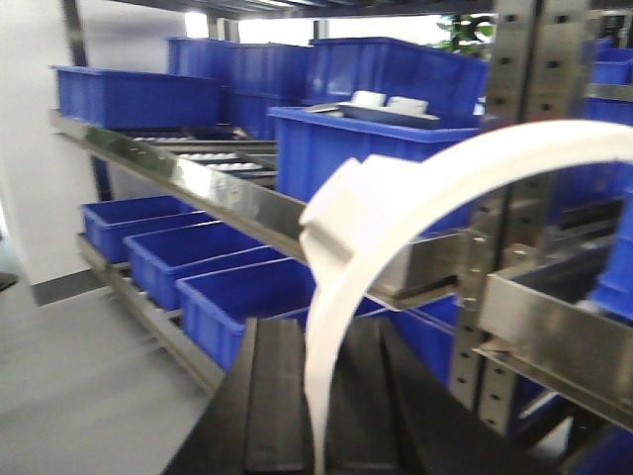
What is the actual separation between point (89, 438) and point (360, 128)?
4.310ft

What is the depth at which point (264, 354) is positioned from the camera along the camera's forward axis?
0.10 m

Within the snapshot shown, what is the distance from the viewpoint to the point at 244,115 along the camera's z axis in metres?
1.77

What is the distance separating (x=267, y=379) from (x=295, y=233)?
0.73 metres

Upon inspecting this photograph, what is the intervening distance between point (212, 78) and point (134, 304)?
32.82 inches

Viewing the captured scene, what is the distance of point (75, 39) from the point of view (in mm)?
1967

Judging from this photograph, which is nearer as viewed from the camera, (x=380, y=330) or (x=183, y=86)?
(x=380, y=330)

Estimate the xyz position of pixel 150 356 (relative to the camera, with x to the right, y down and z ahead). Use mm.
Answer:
(-616, 506, 1841)

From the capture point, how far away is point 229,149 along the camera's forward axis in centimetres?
143.3

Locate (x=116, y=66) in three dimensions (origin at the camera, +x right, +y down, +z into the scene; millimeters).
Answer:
(-960, -743, 2379)

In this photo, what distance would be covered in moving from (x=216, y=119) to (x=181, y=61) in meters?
0.40

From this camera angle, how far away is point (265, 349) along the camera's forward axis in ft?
0.32

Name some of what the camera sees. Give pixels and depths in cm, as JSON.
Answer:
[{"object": "PVC pipe", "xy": [395, 199], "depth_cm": 8.7}]

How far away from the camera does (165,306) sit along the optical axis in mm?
1577

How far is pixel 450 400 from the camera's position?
3.22 inches

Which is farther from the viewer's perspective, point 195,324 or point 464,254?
point 195,324

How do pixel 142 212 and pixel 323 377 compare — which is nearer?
pixel 323 377

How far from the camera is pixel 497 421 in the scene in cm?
77.3
